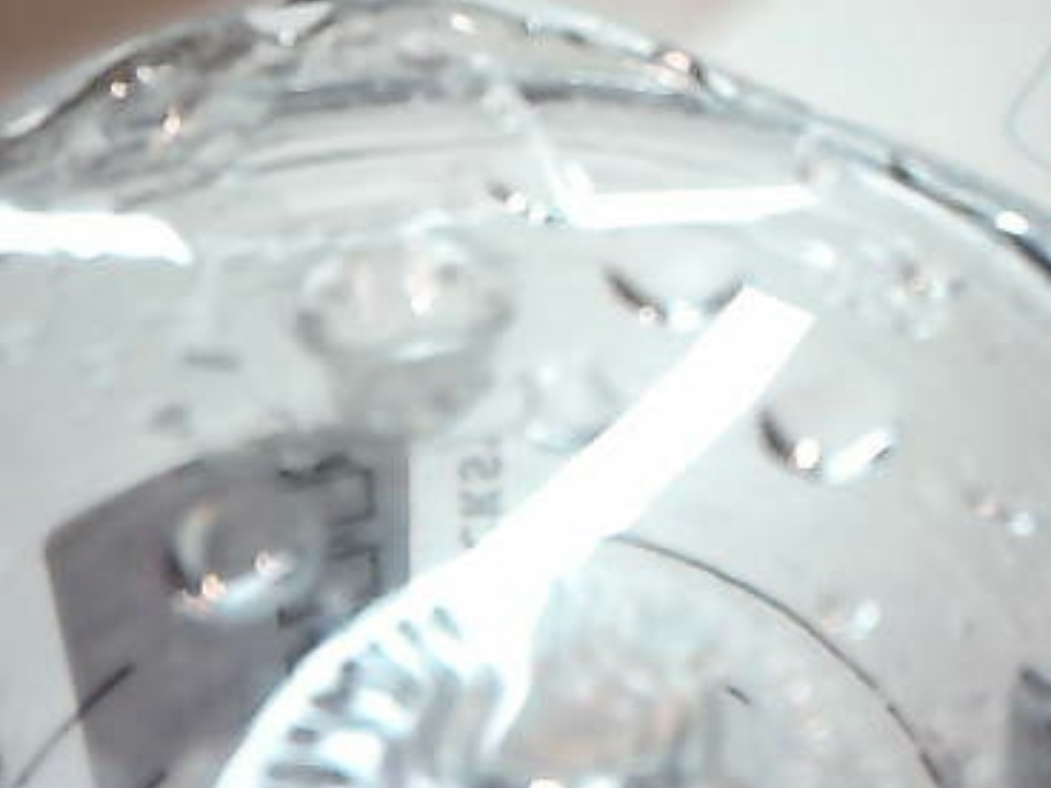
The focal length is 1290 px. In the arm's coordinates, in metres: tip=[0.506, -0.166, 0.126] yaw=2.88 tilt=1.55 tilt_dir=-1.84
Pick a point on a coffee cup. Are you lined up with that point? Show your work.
Coffee cup: at (509, 489)
Going straight down, the gripper lands: below the picture
Gap right in the picture ≈ -0.015 m
Gap up in the picture ≈ 0.117 m
Picture right, in the arm's axes = (cos(yaw), sin(yaw)) = (cos(2.88), sin(2.88)) = (-0.966, 0.259)
Picture up, in the arm's axes = (-sin(yaw), cos(yaw)) = (-0.259, -0.966)
Move = gap right * picture right + gap up * picture up = -0.015 * (-0.966, 0.259) + 0.117 * (-0.259, -0.966) = (-0.016, -0.117) m
New position = tip + move = (0.506, -0.166) + (-0.016, -0.117) = (0.490, -0.283) m
Distance to move = sqrt((-0.016)^2 + (-0.117)^2) = 0.118 m
Lined up (within 0.02 m)? 0.118 >= 0.02, so no
